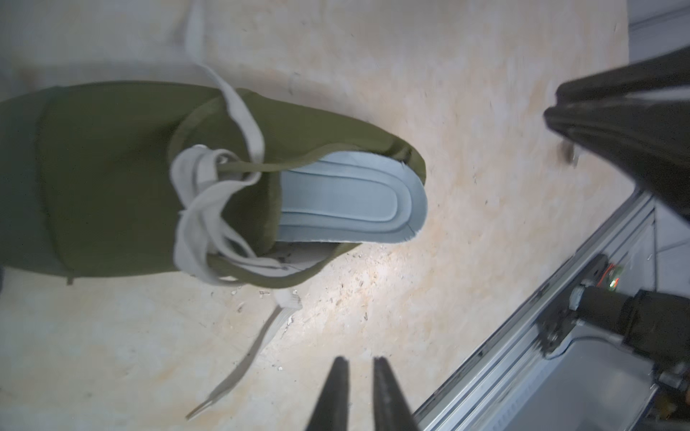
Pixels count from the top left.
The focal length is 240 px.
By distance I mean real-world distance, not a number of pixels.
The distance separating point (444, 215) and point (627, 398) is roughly 0.718m.
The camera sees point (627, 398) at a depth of 0.554m.
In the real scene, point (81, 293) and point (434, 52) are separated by 0.336m, point to point.
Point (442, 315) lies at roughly 0.286m from the camera.
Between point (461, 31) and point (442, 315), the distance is 0.290m.
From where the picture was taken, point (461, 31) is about 0.248m away.
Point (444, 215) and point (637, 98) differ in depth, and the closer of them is point (637, 98).
